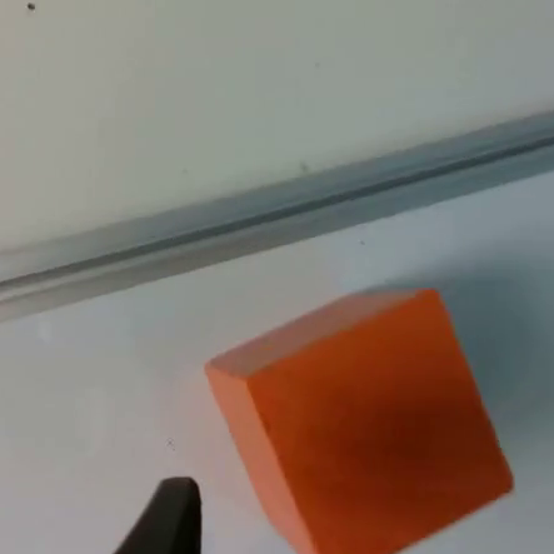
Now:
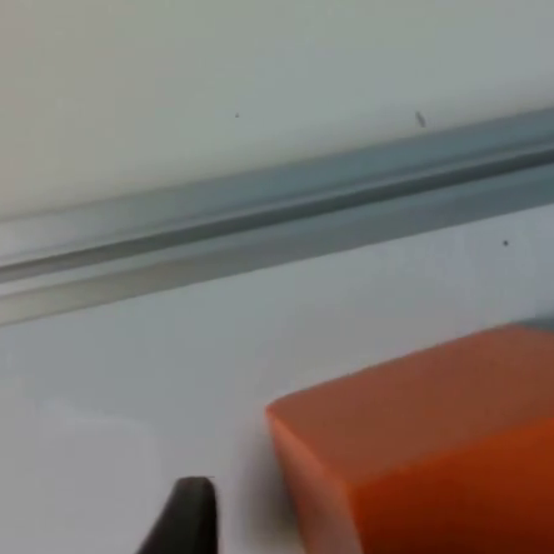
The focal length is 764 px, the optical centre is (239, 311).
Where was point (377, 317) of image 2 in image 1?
[282, 295]
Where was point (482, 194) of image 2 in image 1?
[344, 210]
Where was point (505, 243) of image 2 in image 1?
[362, 242]
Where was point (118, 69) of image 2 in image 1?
[99, 143]
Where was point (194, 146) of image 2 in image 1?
[152, 191]
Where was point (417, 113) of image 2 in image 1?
[301, 163]
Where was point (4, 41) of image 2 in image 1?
[23, 130]
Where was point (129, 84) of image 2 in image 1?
[107, 153]
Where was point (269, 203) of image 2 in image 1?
[205, 224]
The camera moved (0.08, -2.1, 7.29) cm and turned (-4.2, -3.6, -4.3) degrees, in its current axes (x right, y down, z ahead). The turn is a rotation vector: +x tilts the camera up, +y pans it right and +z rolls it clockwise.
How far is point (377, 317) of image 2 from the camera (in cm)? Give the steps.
In image 1: (282, 295)
Lens distortion: small
Without the rotation = (282, 295) rotated by (4.2, 3.6, 4.3) degrees = (334, 244)
Shift in y = 244 - 317 = -73 px
Pixels from centre = 244 - 311 = -67 px
Depth = (focal length * move down - pixels from centre * move ahead) / shift = (764 * (-2.1) - (-67) * 7.29) / (-73) = (-1604.4 - (-488.43)) / (-73) = -1115.97 / (-73) = 15.3 cm
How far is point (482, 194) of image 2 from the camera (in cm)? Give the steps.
In image 1: (344, 210)
Lens distortion: small
Without the rotation = (344, 210) rotated by (4.2, 3.6, 4.3) degrees = (405, 161)
Shift in x = 405 - 482 = -77 px
Pixels from centre = 405 - 239 = 166 px
Depth = (focal length * move right - pixels from centre * move ahead) / shift = (764 * 0.08 - 166 * 7.29) / (-77) = (61.12 - 1210.14) / (-77) = -1149.02 / (-77) = 14.9 cm
